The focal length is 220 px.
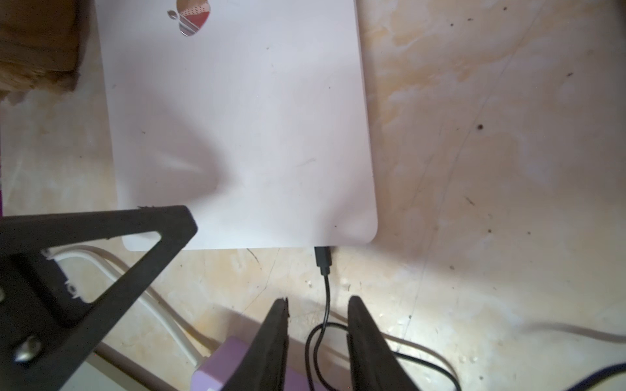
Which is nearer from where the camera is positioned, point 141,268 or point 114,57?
point 141,268

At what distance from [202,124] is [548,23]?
192 millimetres

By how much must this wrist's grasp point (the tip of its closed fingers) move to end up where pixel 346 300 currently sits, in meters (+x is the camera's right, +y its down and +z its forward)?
(0.019, 0.013, 0.042)

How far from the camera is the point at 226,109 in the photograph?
0.469 feet

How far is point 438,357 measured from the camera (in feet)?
0.397

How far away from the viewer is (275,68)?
0.130m

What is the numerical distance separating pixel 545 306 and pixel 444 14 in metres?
0.143

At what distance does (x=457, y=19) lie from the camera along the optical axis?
11.1 centimetres

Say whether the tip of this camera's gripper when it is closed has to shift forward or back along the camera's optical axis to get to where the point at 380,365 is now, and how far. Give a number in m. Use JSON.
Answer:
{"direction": "back", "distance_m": 0.031}

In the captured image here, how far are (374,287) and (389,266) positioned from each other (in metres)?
0.015

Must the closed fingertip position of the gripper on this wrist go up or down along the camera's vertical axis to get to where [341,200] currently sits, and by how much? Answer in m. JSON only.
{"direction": "up", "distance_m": 0.047}

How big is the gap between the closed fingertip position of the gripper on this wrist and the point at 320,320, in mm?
57

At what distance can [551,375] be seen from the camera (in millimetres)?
104

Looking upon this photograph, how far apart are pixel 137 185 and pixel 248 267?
112 millimetres

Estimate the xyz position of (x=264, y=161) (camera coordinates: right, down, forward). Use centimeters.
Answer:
(-3.0, -1.8, 13.5)

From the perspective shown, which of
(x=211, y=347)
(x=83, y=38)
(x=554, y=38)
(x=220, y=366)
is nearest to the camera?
(x=554, y=38)

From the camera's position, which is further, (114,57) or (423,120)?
(114,57)

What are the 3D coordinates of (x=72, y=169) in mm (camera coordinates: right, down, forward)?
(-263, -23, 237)

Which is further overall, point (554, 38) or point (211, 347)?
point (211, 347)

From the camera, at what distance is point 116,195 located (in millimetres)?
212

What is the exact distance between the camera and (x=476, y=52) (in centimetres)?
10.9

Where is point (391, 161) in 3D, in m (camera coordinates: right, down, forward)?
(0.044, -0.017, 0.125)

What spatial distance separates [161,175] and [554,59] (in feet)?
0.786

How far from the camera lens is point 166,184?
0.545ft

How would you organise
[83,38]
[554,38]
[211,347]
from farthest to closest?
[83,38] > [211,347] > [554,38]

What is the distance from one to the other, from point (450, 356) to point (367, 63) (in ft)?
0.522

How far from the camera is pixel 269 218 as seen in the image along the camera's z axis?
0.137 metres
